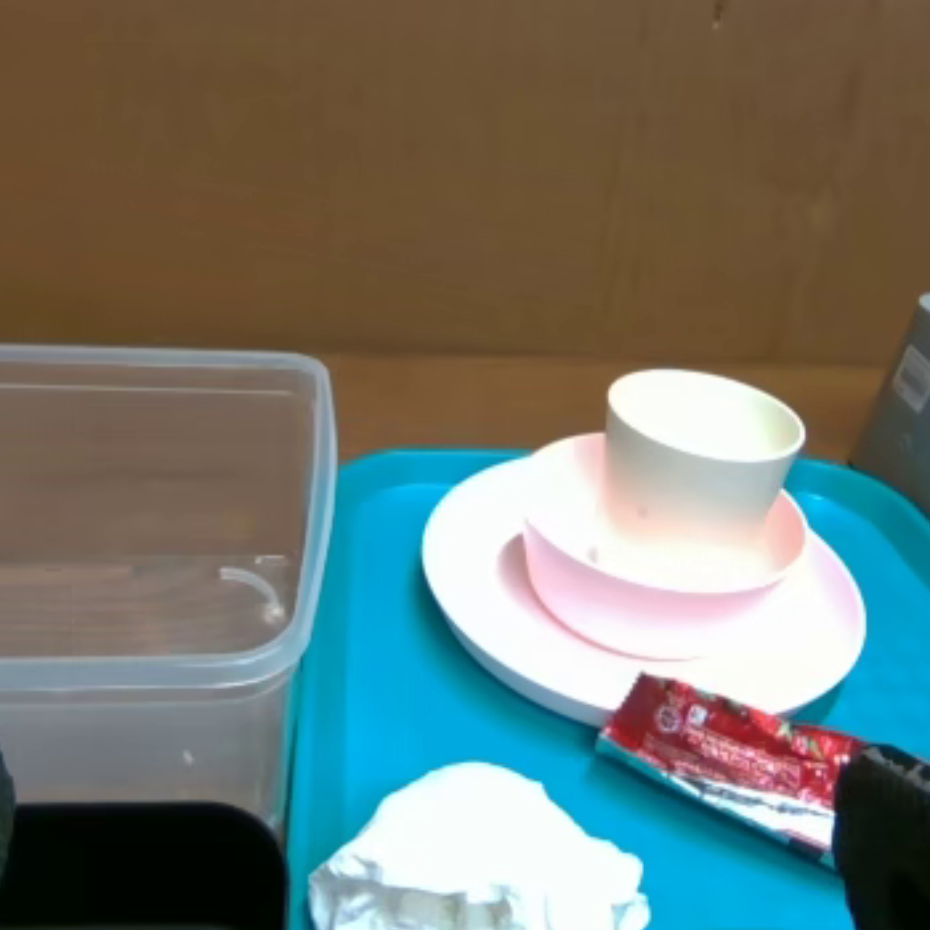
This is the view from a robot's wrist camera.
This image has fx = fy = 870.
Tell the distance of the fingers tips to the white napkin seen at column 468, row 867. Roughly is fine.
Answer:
14 cm
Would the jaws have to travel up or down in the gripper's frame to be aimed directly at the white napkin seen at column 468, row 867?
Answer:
down
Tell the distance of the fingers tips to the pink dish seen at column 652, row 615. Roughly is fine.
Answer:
25 cm
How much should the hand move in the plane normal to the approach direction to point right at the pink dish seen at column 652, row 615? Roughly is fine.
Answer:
right: 8 cm; down: 12 cm
